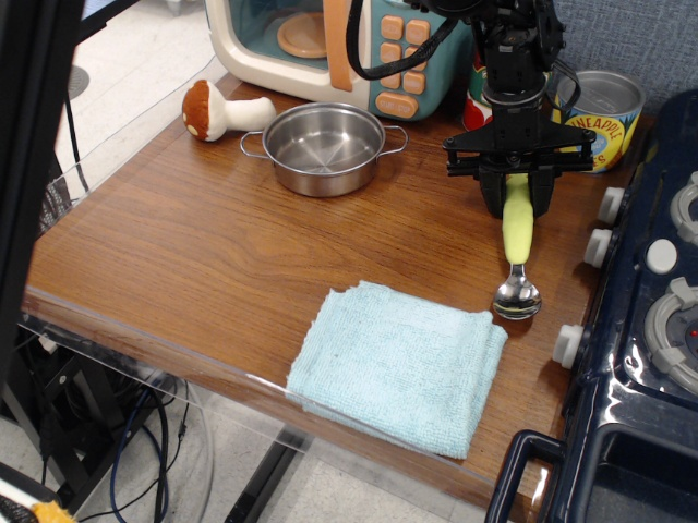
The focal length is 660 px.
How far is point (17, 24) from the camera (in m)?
0.144
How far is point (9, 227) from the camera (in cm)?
16.2
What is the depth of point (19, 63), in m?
0.147
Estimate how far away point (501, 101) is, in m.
0.425
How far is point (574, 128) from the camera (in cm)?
46.1
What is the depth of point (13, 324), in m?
0.174
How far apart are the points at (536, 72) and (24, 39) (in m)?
0.341
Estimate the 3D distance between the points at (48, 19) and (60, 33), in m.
0.004
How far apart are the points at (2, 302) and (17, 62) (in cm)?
6.1
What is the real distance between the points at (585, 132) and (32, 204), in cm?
38.5
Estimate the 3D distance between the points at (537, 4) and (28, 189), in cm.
30.7
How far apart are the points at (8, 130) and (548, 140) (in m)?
0.379
